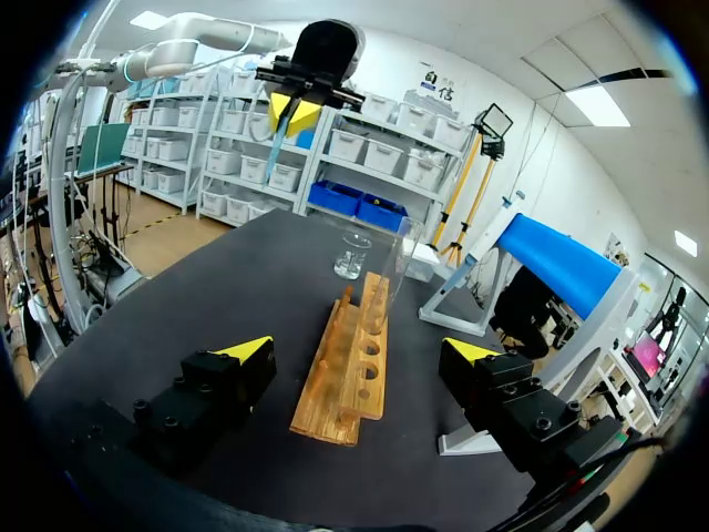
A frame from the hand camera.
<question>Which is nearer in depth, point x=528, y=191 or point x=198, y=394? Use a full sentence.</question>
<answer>In the comparison between point x=528, y=191 and point x=198, y=394, the closer to the camera is point x=198, y=394.</answer>
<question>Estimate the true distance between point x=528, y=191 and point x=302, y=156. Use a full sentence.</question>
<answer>Point x=528, y=191 and point x=302, y=156 sit about 2.58 m from each other.</answer>
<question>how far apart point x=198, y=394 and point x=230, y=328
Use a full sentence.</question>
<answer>The distance of point x=198, y=394 from point x=230, y=328 is about 0.26 m.</answer>
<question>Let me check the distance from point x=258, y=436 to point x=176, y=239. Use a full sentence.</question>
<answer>The distance from point x=258, y=436 to point x=176, y=239 is 2.14 m.</answer>
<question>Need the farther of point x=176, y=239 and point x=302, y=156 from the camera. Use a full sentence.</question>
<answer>Of point x=176, y=239 and point x=302, y=156, the more remote from the camera is point x=302, y=156.</answer>
